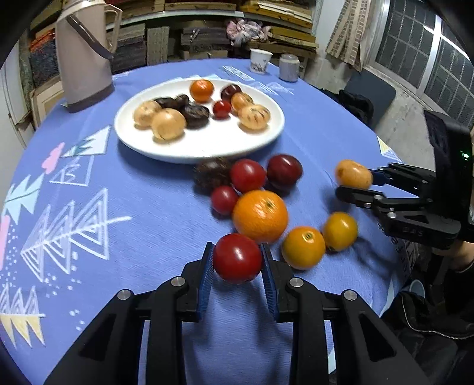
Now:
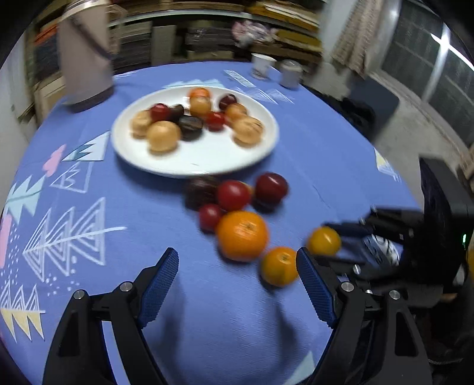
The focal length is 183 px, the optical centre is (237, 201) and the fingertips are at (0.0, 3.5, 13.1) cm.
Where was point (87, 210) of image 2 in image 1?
[88, 203]
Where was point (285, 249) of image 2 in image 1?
[307, 228]
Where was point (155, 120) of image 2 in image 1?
[159, 108]
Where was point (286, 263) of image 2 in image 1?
[311, 242]
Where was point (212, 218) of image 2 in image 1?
[227, 200]
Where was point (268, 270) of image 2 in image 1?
[292, 251]
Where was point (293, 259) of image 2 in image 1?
[318, 237]
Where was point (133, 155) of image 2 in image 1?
[139, 144]
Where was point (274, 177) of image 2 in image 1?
[287, 158]
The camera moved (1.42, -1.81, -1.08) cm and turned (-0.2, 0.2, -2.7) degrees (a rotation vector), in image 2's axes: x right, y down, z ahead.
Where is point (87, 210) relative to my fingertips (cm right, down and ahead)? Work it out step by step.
In image 1: (88, 203)
Lens distortion: too large to triangulate
Estimated depth: about 17.0 cm
Right of the camera: about -18.8 cm
Down from the camera: about 1.1 cm
Offset = (right, down, depth) - fingertips = (-18.8, 1.1, 17.0) - (0.0, 3.5, 13.1) = (-18.8, -2.4, 3.9) cm
If I closed now, would that point be between the fingertips? no
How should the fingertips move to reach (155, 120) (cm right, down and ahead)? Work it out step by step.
In image 1: (159, 108)
Lens distortion: too large to triangulate
Estimated depth: about 21.8 cm
Right of the camera: about -11.5 cm
Down from the camera: about -11.3 cm
Offset = (right, down, depth) - fingertips = (-11.5, -11.3, 21.8) - (0.0, 3.5, 13.1) = (-11.5, -14.8, 8.7) cm
If I closed now, would that point be between the fingertips? no
